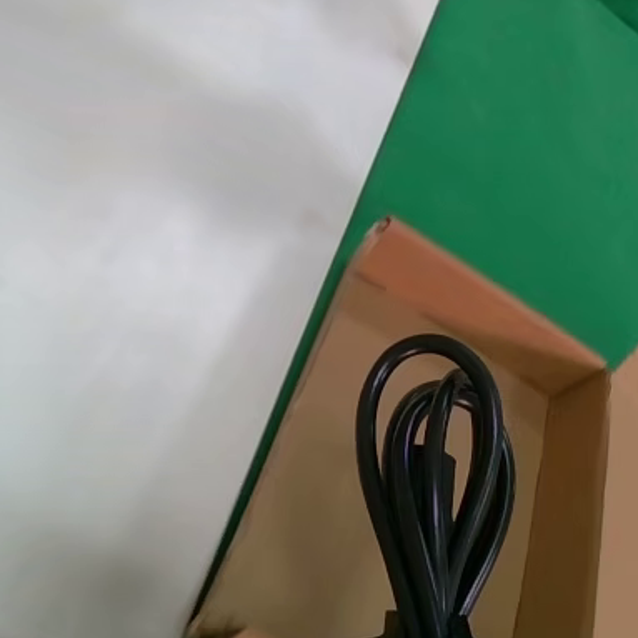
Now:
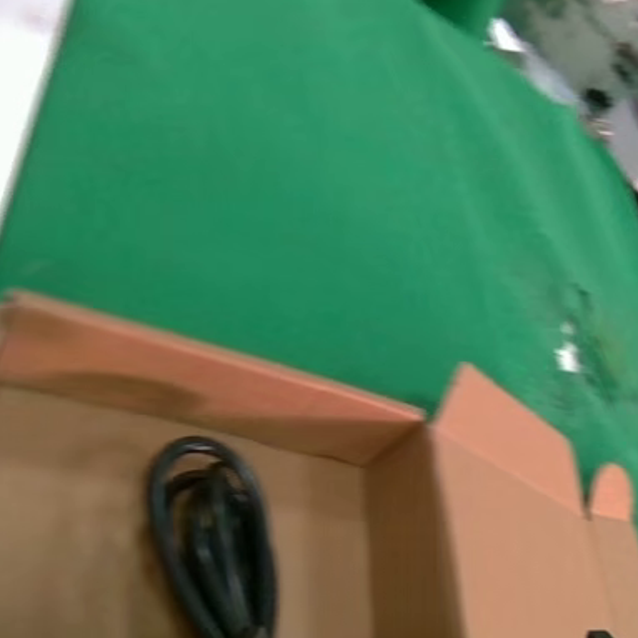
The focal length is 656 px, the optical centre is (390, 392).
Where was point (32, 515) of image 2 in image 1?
[359, 349]
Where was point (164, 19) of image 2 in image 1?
[476, 61]
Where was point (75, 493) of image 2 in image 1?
[382, 346]
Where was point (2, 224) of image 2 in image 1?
[366, 180]
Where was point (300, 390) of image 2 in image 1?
[529, 321]
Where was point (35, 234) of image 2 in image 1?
[382, 190]
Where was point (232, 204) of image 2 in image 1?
[498, 198]
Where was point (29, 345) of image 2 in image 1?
[383, 250]
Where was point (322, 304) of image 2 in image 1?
[545, 281]
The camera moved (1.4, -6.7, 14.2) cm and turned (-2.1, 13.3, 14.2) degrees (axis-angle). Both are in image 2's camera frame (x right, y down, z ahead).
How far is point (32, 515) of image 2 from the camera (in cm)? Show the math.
In image 1: (359, 349)
Lens distortion: small
Without the rotation = (359, 349) rotated by (2.1, -13.3, -14.2) degrees = (190, 351)
Parallax in y = 351 - 515 = -164 px
Pixels from centre = 351 - 392 = -41 px
Depth = (focal length × move down - pixels from centre × move ahead) / parallax = (656 × (-6.7) - (-41) × 14.2) / (-164) = (-4395.2 - (-582.2)) / (-164) = -3813 / (-164) = 23.2 cm
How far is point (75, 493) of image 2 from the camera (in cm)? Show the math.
In image 1: (382, 346)
Lens distortion: small
Without the rotation = (382, 346) rotated by (2.1, -13.3, -14.2) degrees = (213, 343)
Parallax in y = 343 - 493 = -150 px
Pixels from centre = 343 - 392 = -49 px
Depth = (focal length × move down - pixels from centre × move ahead) / parallax = (656 × (-6.7) - (-49) × 14.2) / (-150) = (-4395.2 - (-695.8)) / (-150) = -3699.4 / (-150) = 24.7 cm
